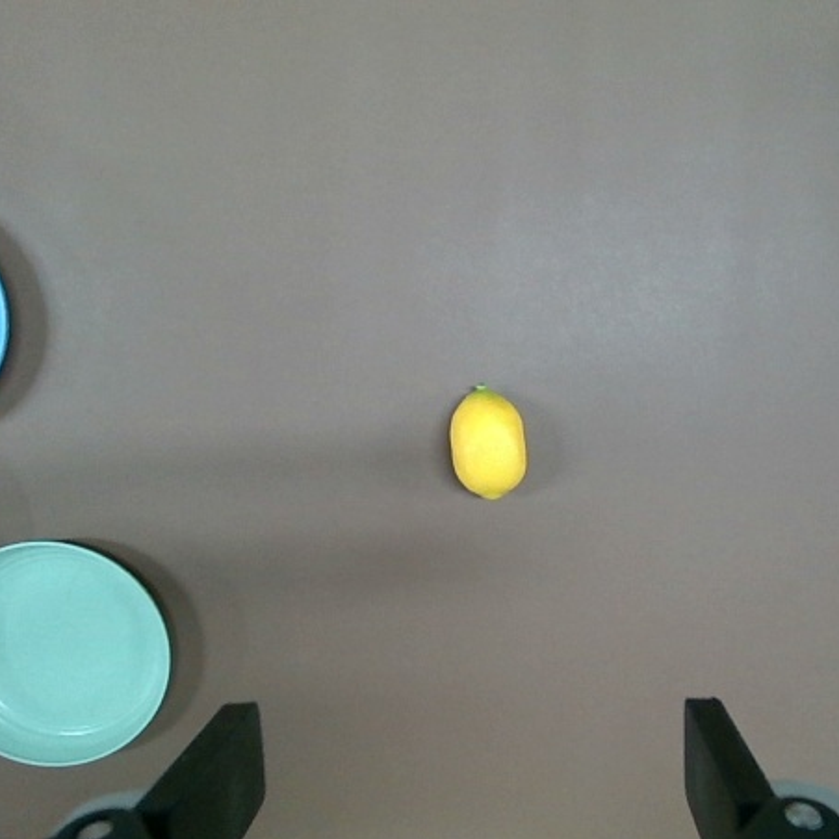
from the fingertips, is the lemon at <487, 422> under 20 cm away no
